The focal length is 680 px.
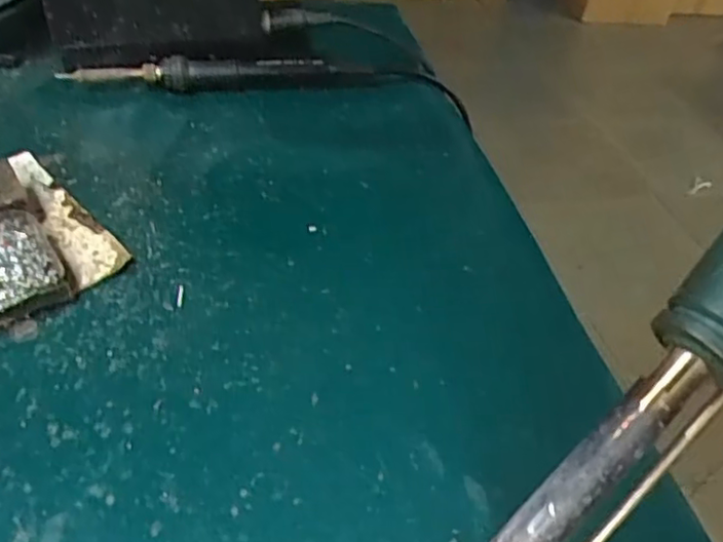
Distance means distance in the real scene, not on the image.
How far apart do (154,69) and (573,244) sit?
132.2 centimetres

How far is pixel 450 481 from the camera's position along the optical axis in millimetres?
270

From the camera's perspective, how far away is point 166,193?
1.281 feet

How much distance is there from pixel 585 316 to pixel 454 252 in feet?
3.744

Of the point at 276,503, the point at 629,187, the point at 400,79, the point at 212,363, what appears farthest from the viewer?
the point at 629,187

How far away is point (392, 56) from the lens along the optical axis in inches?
19.72

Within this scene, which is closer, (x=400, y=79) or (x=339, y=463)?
(x=339, y=463)

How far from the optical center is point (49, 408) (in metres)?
0.279

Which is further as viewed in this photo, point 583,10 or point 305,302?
point 583,10

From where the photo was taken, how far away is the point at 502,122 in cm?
166.5

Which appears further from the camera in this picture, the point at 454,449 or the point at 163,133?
the point at 163,133

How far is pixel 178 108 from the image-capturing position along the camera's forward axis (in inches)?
18.34

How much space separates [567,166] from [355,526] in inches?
61.47

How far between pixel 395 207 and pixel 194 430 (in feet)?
0.603

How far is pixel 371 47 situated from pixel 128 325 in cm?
28.5

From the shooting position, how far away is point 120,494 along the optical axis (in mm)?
254

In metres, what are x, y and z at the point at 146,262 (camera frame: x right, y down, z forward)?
(-0.111, -0.004, 0.348)

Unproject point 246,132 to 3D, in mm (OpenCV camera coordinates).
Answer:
(-74, -90, 439)

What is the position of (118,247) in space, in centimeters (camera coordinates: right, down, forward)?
(-12.4, -1.2, 34.6)

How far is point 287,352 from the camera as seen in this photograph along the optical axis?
312mm

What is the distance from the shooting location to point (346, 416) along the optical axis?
0.953 ft

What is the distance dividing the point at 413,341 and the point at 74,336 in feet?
0.512

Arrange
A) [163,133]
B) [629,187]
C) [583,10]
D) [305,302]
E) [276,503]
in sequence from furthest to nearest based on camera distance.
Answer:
[583,10] → [629,187] → [163,133] → [305,302] → [276,503]
